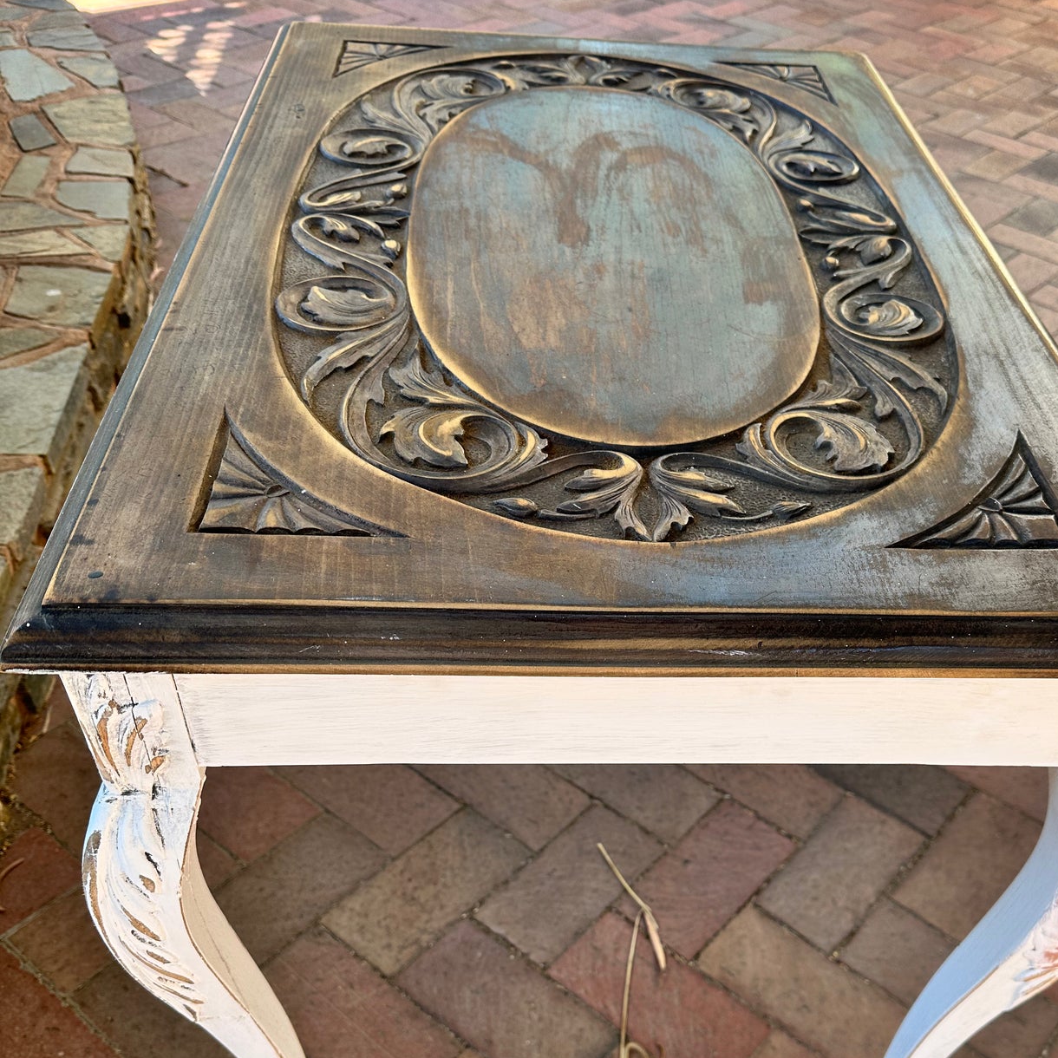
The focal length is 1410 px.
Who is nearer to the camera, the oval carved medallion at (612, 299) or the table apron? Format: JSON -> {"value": "table apron"}
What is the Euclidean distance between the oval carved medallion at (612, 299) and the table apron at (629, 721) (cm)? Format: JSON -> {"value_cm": 32.6}
